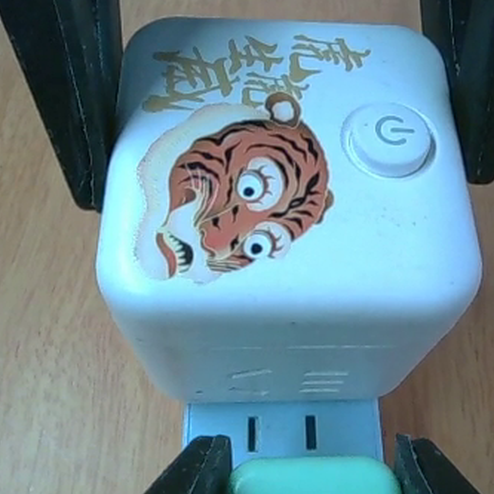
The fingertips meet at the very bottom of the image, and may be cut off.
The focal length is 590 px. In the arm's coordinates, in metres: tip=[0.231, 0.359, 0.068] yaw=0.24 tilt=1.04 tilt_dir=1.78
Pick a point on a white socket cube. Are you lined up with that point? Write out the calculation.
White socket cube: at (282, 178)
Where the gripper would land, going straight down: (311, 471)
Offset right in the image ≈ -0.005 m
Offset up in the image ≈ 0.033 m
Image right, in the arm's axes = (cos(yaw), sin(yaw)) = (cos(0.24), sin(0.24)) = (0.971, 0.238)
Image up, in the arm's axes = (-sin(yaw), cos(yaw)) = (-0.238, 0.971)
Move = offset right × image right + offset up × image up = -0.005 × (0.971, 0.238) + 0.033 × (-0.238, 0.971) = (-0.013, 0.031) m
Goal = tip + move = (0.231, 0.359) + (-0.013, 0.031) = (0.218, 0.390) m
Length of the move = √((-0.013)² + 0.031²) = 0.034 m
Lined up (within 0.02 m)? 0.034 ≥ 0.02, so no
